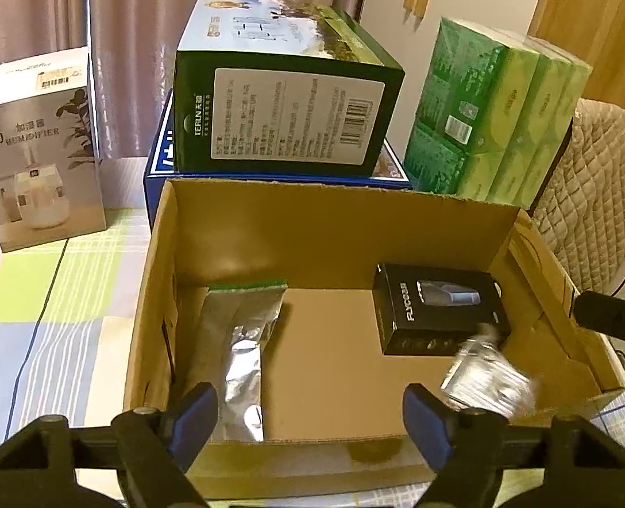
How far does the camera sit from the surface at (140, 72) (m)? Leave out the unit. 1.241
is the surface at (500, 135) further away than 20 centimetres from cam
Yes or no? Yes.
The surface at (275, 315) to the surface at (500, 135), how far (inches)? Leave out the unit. 13.0
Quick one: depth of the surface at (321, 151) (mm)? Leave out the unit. 410
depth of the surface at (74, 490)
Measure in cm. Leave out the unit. 5.6
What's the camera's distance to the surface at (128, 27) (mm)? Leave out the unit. 1129
